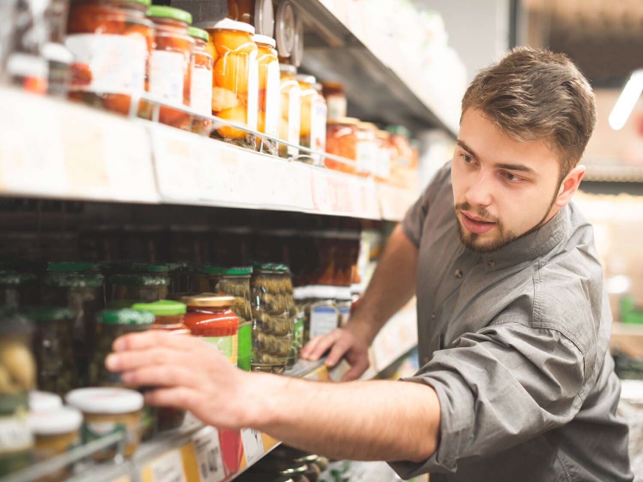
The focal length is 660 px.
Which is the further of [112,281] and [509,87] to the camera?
[509,87]

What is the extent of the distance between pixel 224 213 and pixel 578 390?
4.53 ft

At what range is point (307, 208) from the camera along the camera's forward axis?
1345 mm

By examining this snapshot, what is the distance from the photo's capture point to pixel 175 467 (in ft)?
2.86

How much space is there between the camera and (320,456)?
1.93m

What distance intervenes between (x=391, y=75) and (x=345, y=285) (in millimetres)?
736

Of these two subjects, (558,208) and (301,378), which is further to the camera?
(558,208)

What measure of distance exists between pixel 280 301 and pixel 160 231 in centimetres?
57

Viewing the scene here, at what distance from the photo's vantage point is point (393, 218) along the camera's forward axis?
216 cm

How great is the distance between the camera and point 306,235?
2072mm

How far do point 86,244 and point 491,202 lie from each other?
3.41 ft

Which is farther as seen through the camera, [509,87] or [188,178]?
[509,87]

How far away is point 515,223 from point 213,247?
0.91 m

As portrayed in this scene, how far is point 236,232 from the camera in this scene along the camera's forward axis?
6.58 feet

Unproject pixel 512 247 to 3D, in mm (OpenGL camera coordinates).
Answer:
(433, -16, -1500)

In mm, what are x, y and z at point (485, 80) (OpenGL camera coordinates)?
(370, 362, -1486)

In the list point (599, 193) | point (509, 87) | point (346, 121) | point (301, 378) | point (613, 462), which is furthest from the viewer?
point (599, 193)

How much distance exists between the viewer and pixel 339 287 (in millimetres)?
2018

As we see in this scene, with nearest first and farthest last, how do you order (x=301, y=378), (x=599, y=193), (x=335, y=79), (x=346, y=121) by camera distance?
(x=301, y=378) < (x=346, y=121) < (x=335, y=79) < (x=599, y=193)

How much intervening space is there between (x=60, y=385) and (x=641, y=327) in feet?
20.3

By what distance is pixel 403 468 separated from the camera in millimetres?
1126

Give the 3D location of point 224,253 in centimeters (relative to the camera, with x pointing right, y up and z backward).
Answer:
(-29, -4, -196)

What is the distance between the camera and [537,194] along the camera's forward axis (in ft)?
4.62
